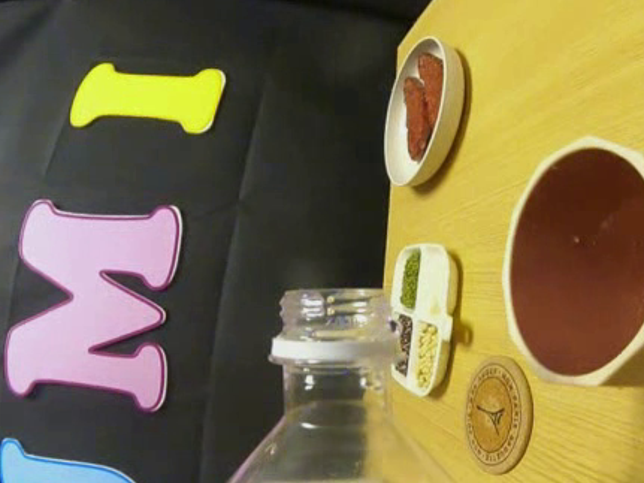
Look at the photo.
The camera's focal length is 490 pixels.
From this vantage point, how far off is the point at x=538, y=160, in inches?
15.7 in.
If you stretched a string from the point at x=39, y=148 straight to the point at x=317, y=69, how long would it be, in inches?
21.9 in.
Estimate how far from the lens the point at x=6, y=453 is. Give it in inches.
23.7 in.
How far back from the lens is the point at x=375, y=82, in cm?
94.1 cm.
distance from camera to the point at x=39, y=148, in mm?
798 mm.
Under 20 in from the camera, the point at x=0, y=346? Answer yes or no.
No.
